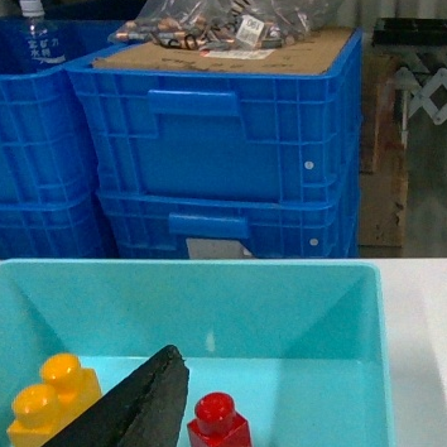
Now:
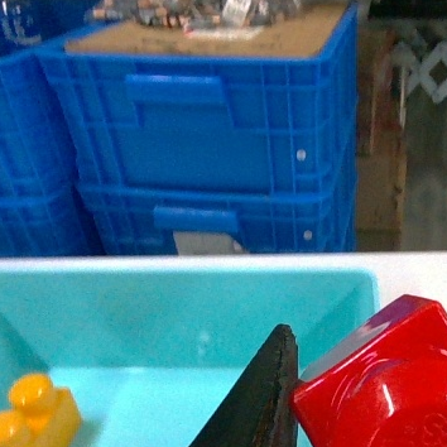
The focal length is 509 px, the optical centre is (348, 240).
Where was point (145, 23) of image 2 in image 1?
[165, 44]
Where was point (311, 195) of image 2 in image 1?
[317, 203]
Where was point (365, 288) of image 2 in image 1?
[369, 281]
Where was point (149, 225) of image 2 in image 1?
[164, 231]
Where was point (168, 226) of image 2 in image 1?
[182, 232]
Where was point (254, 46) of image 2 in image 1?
[266, 65]
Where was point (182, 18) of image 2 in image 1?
[199, 40]
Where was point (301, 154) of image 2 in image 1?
[309, 165]
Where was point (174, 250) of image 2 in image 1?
[187, 255]
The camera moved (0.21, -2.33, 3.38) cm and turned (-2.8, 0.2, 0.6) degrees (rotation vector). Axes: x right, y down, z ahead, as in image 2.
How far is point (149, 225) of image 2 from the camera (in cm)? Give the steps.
Same point in image 1: (164, 231)
Lens distortion: small
Corrected for the turn = (164, 231) rotated by (2.8, -0.2, -0.6) degrees = (161, 208)
Disparity in y = 208 - 225 = -17 px
Pixels from centre = 208 - 240 = -32 px
Depth = (focal length × move down - pixels from centre × move ahead) / disparity = (509 × (-2.33) - (-32) × 3.38) / (-17) = (-1185.97 - (-108.16)) / (-17) = -1077.81 / (-17) = 63.4 cm
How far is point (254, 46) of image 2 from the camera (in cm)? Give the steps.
Same point in image 1: (266, 65)
Lens distortion: small
Corrected for the turn = (266, 65) rotated by (2.8, -0.2, -0.6) degrees = (261, 37)
Disparity in y = 37 - 46 = -9 px, too small to triangulate
Depth by eye ≈ 63.2 cm
